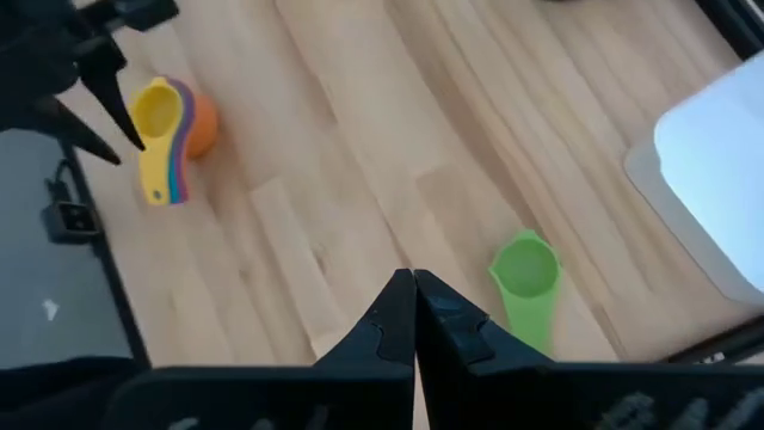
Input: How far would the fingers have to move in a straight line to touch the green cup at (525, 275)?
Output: 0.308 m
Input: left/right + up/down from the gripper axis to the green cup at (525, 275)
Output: 0.134 m to the right; 0.133 m down
